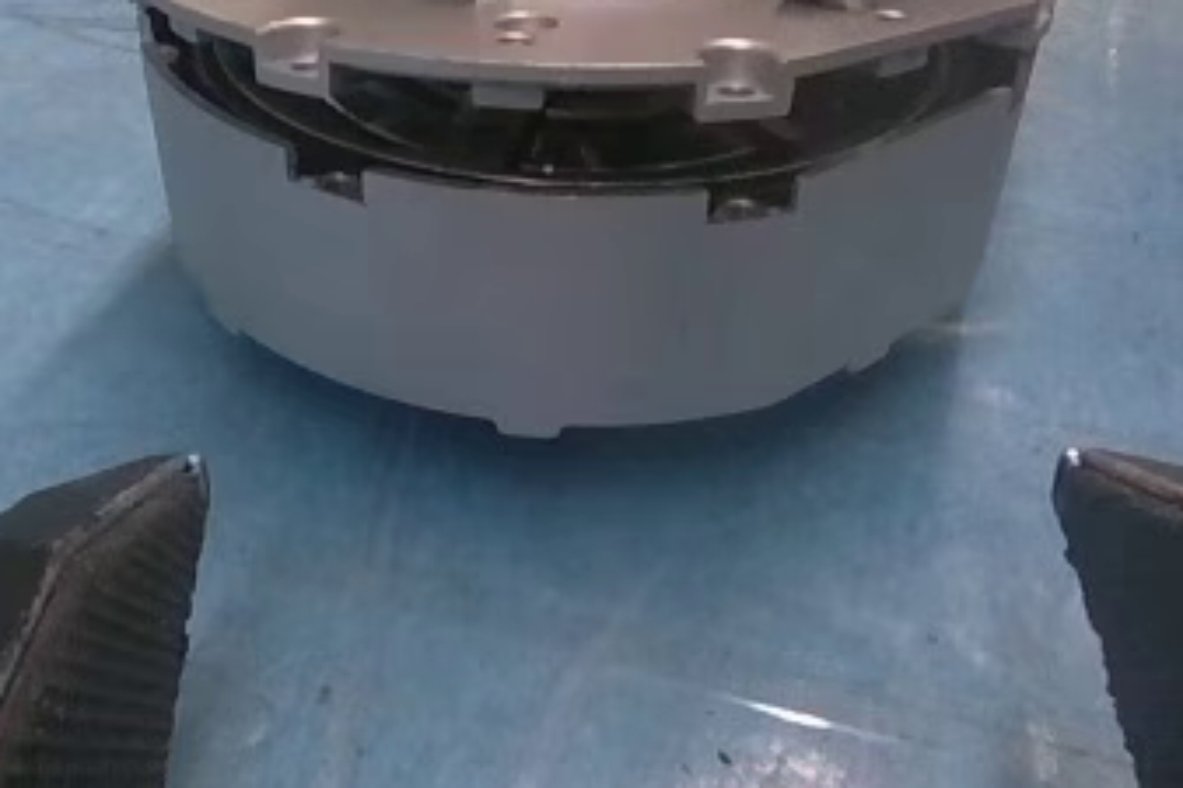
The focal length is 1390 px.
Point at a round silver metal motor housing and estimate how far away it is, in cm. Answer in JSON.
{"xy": [523, 159], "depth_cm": 11.2}
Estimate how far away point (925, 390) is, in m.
0.150
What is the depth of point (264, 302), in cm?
13.1
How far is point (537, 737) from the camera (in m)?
0.114
